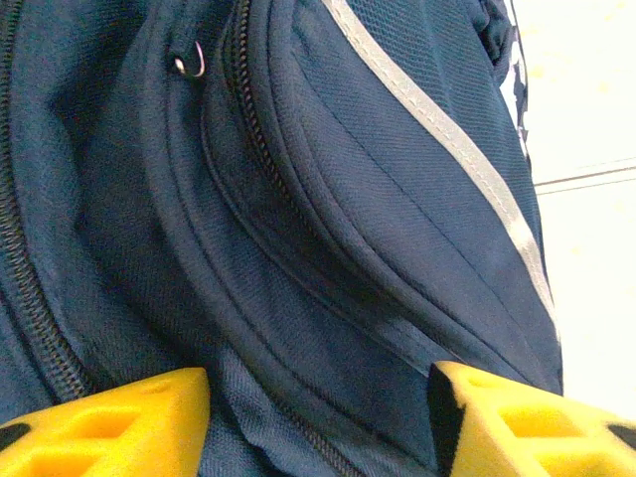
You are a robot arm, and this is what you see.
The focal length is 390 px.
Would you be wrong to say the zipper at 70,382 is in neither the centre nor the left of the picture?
Yes
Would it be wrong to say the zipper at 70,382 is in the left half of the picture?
No
